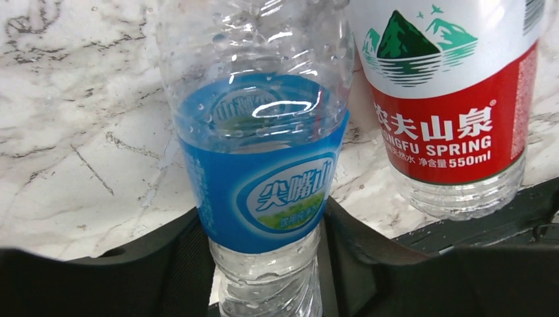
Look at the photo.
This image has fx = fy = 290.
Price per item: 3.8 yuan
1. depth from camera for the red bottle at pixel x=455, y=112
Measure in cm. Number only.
10.3
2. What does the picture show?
Two plastic water bottles, one with a blue label and one with a red and white label, are on a marble-patterned surface, with dark gripper fingers around the blue-labelled one.
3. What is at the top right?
A plastic water bottle
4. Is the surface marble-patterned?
Yes, it has a marble pattern.
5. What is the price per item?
3.8 yuan
